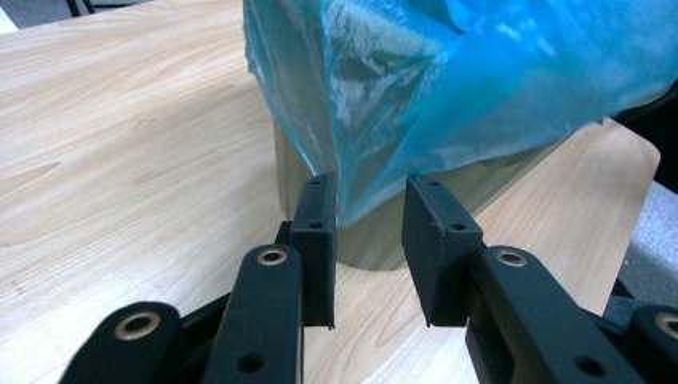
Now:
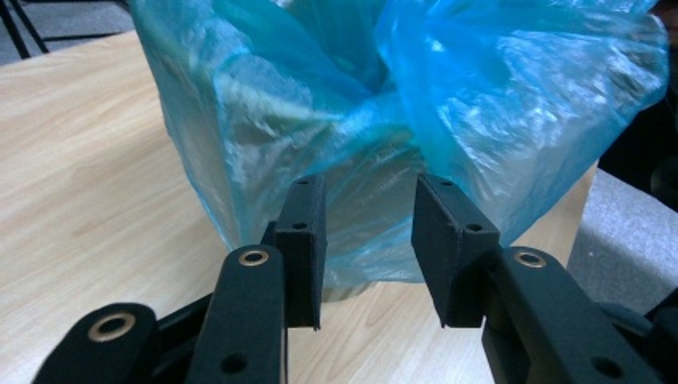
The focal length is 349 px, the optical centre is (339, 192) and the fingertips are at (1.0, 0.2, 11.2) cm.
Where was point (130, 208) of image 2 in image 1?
[187, 162]
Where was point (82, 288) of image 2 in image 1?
[142, 234]
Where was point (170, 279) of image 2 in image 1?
[225, 233]
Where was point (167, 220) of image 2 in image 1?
[222, 176]
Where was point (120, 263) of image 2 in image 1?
[178, 213]
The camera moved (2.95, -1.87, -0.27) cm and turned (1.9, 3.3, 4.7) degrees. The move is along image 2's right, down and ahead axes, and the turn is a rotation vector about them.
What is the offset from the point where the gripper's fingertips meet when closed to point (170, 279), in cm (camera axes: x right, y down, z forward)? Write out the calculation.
Same point in image 1: (225, 233)
Lens distortion: small
Corrected for the turn = (225, 233) rotated by (-1.9, -3.3, -4.7) degrees = (206, 256)
Parallax in x = 206 - 170 = 36 px
Pixels from centre = 206 - 339 = -133 px
Depth = (focal length · move right - pixels from centre · move ahead) / parallax = (349 · 2.95 - (-133) · (-0.27)) / 36 = (1029.55 - 35.91) / 36 = 993.64 / 36 = 27.6 cm
Right of the camera = (x - centre x) · depth / focal length = (170 - 339) · 27.6 / 349 = -13.4 cm
Down from the camera = (y - centre y) · depth / focal length = (279 - 192) · 27.6 / 349 = 6.9 cm
Offset = (right, down, depth) - fingertips = (-13.4, 6.9, 27.6) - (1.0, 0.2, 11.2) = (-14.4, 6.7, 16.4) cm
Would the fingertips close on that exact spot? no
